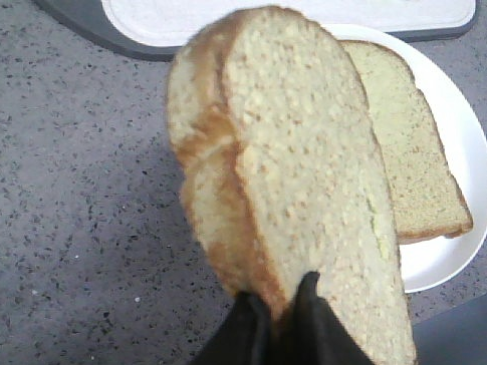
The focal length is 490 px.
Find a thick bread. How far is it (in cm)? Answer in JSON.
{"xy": [431, 210], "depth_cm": 30.0}
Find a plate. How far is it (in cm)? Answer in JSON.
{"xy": [433, 261], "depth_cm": 31.6}
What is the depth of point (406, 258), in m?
0.310
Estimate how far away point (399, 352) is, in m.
0.172
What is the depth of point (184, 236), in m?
0.274
